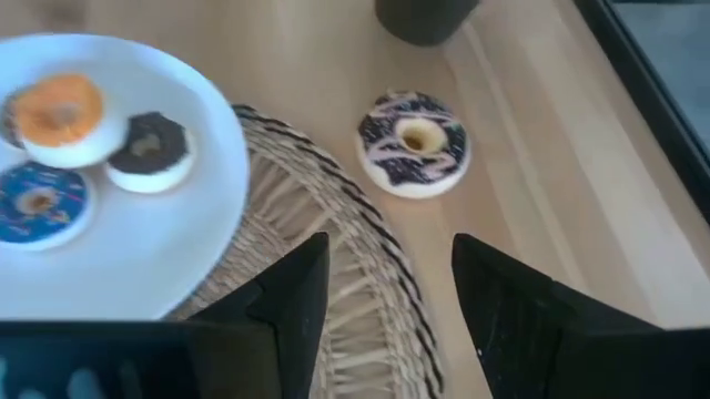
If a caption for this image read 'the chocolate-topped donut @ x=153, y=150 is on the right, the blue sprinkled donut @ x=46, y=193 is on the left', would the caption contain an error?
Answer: no
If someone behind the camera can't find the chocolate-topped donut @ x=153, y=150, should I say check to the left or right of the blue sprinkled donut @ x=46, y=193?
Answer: right
